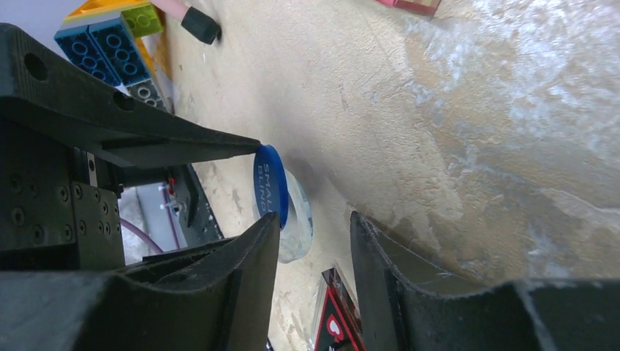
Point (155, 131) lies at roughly 0.131 m from the camera.
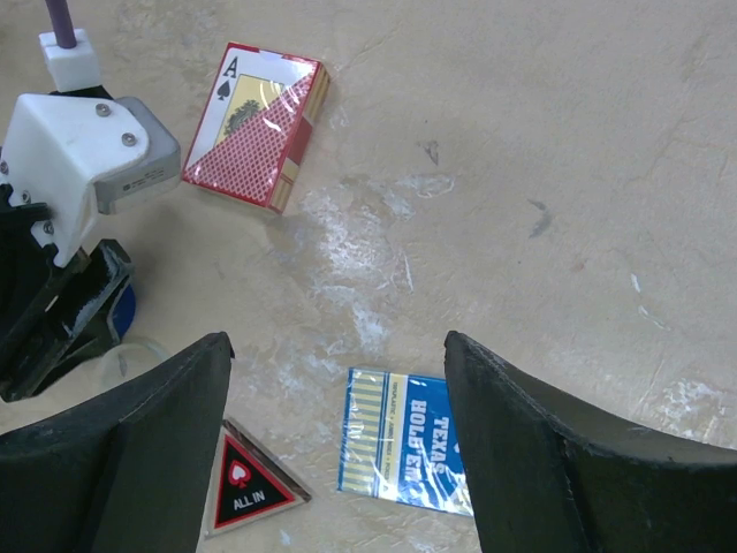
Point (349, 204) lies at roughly 0.296 m from the camera.
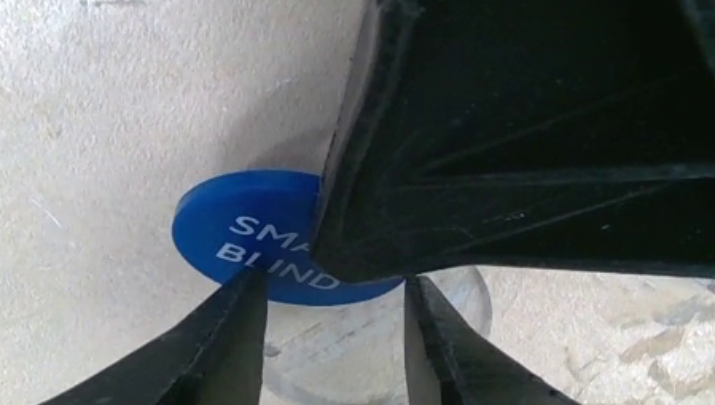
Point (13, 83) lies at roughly 0.143 m from the camera.
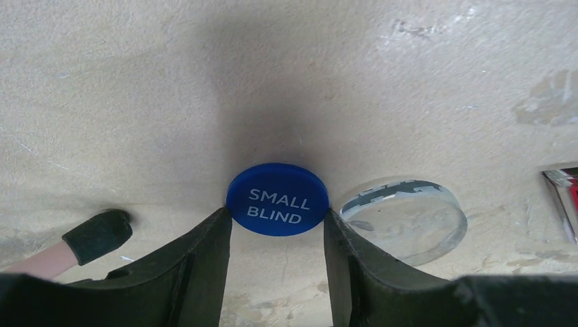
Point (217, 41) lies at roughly 0.093 m from the camera.
